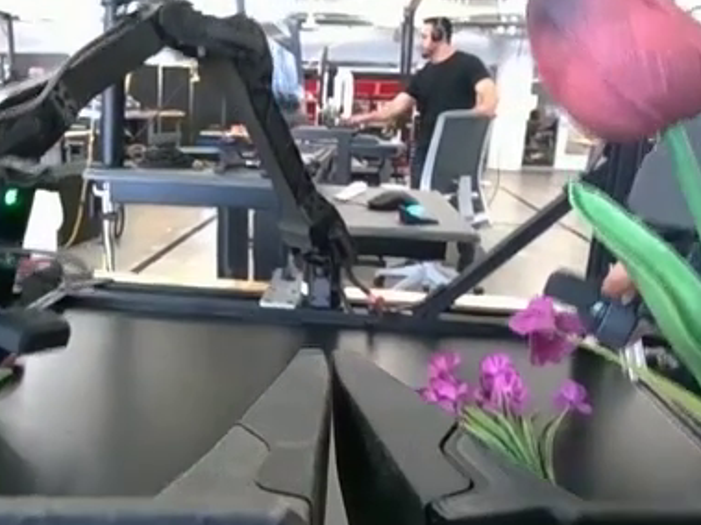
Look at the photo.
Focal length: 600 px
[INFO] camera-to-surface at (x=134, y=146) distance: 129.0 cm
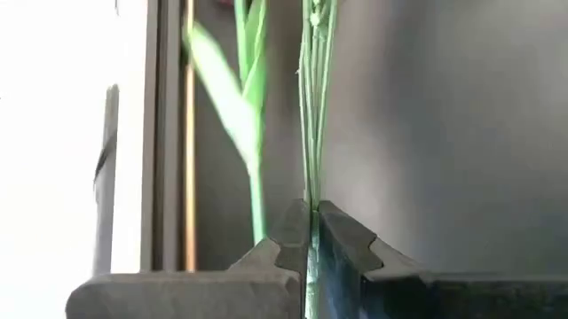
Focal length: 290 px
[INFO] camera-to-surface at (x=355, y=276) distance: 6.0 cm
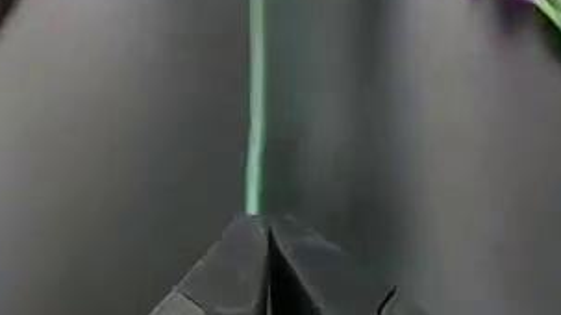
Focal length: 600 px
[INFO] camera-to-surface at (x=28, y=176) distance: 47.0 cm
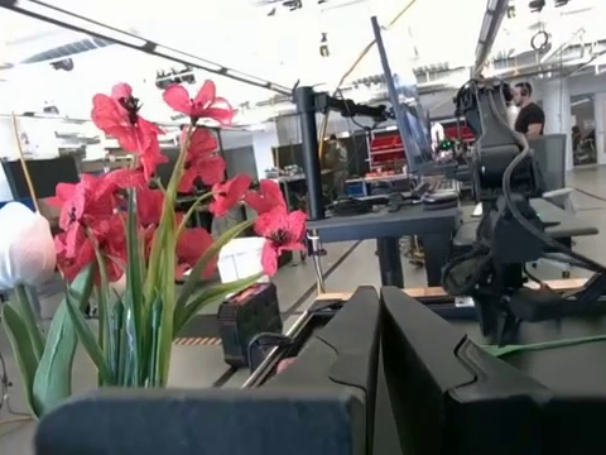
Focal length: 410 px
[INFO] camera-to-surface at (x=561, y=369) distance: 50.9 cm
